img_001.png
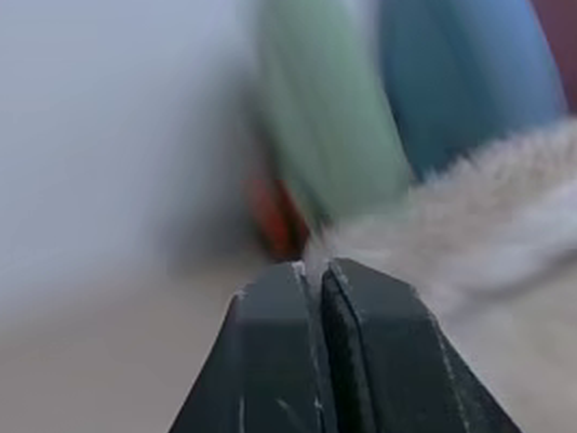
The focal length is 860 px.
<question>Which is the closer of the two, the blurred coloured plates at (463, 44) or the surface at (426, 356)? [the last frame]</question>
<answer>the surface at (426, 356)</answer>
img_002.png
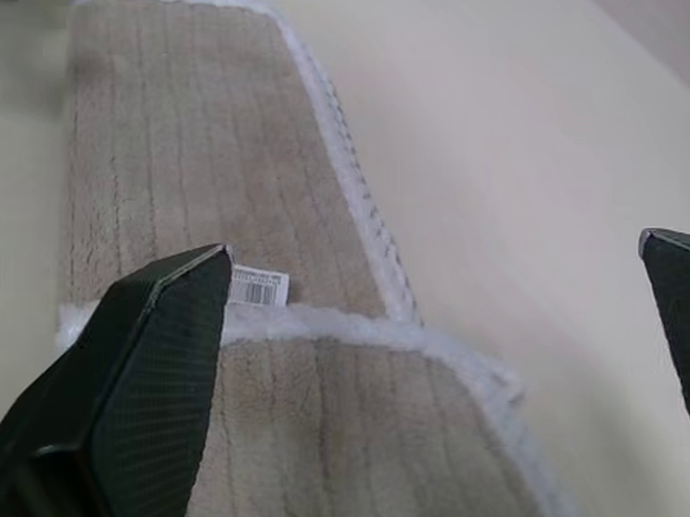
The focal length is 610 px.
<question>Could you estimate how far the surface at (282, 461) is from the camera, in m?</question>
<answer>0.160m</answer>
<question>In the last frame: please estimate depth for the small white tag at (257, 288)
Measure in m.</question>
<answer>0.199m</answer>
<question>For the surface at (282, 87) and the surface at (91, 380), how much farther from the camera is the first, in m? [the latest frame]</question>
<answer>0.217m</answer>
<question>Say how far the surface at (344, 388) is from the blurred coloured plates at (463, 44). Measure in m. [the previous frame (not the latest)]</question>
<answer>0.360m</answer>
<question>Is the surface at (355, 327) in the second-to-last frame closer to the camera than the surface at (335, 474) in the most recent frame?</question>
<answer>yep</answer>
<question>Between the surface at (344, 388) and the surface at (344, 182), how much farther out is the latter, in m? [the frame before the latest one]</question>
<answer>0.346m</answer>
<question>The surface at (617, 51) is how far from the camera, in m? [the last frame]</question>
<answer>0.452m</answer>
